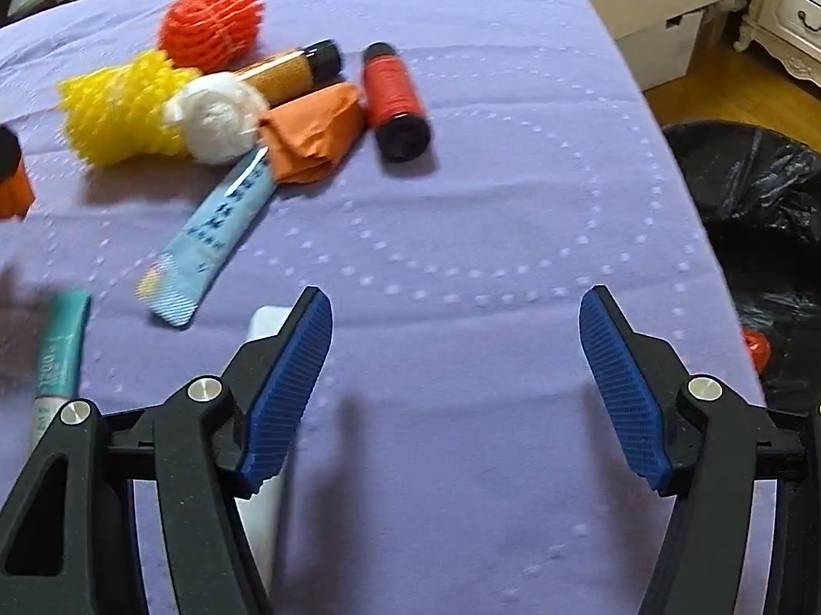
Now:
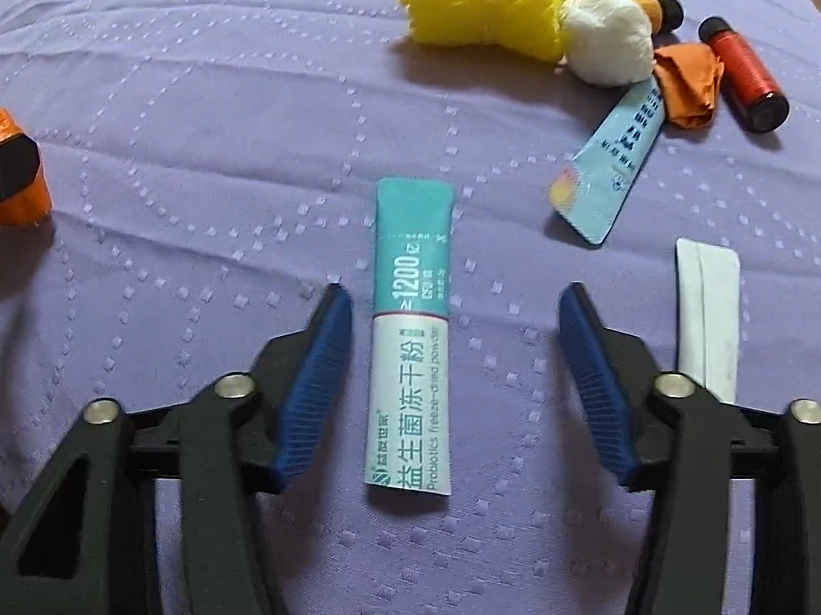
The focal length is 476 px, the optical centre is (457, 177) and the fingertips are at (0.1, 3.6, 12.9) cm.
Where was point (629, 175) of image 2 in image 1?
[215, 254]
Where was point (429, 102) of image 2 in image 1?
[94, 220]
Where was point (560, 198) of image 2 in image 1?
[147, 290]
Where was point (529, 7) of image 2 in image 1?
[138, 117]
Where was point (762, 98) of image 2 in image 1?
[392, 124]
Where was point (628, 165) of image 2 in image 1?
[214, 244]
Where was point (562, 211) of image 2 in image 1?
[149, 301]
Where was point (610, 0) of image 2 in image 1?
[192, 89]
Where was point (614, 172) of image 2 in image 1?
[199, 255]
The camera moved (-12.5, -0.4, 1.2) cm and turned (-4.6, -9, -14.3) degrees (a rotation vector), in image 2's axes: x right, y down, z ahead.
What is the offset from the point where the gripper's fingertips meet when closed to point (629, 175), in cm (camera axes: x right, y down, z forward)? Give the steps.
In image 1: (215, 254)
Lens distortion: too large to triangulate
Estimated depth ≈ 15.7 cm
Right of the camera ≈ 5.9 cm
Down from the camera ≈ -0.1 cm
Offset = (right, down, depth) - fingertips = (5.9, -0.1, 15.7) - (0.1, 3.6, 12.9) = (5.8, -3.7, 2.8) cm
If I closed now, would that point be between the fingertips? no
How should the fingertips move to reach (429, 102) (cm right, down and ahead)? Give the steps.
In image 1: (94, 220)
Lens distortion: too large to triangulate
Estimated depth ≈ 18.2 cm
Right of the camera = (x - centre x) * depth / focal length = (429 - 457) * 18.2 / 476 = -1.1 cm
Down from the camera = (y - centre y) * depth / focal length = (102 - 177) * 18.2 / 476 = -2.9 cm
Offset = (right, down, depth) - fingertips = (-1.1, -2.9, 18.2) - (0.1, 3.6, 12.9) = (-1.2, -6.5, 5.3) cm
If I closed now, would that point be between the fingertips? no
